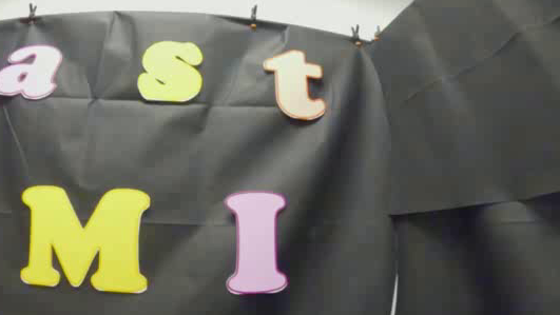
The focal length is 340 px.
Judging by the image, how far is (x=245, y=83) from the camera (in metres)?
1.042

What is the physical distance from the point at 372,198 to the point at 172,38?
0.852m

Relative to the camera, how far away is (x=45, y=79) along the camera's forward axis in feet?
2.782

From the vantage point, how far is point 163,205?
82.7 cm

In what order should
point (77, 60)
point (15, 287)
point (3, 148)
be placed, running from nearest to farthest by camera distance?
1. point (15, 287)
2. point (3, 148)
3. point (77, 60)

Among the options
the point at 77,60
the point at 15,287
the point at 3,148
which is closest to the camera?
the point at 15,287

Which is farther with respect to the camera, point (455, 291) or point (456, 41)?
point (456, 41)

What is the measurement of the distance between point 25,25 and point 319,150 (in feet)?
3.763

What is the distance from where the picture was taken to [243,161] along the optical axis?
933mm

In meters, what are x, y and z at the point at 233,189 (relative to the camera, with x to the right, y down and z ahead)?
(-0.122, 0.096, 0.893)

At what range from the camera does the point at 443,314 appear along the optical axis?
64.0cm

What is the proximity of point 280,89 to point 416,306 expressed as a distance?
2.646 feet

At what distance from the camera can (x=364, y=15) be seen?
1.321 meters

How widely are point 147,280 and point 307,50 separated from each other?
0.985 metres

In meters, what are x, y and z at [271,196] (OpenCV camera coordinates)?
(-0.022, 0.118, 0.902)

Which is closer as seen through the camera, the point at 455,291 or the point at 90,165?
the point at 455,291

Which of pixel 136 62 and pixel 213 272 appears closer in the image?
pixel 213 272

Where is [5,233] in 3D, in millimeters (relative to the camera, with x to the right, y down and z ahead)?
(-701, 204, 647)

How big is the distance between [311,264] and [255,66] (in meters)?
0.716

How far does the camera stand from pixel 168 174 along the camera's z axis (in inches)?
34.00

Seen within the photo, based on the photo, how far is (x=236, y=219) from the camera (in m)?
0.854

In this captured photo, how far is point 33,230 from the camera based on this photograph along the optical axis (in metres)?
0.681

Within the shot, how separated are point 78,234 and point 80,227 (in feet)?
0.075
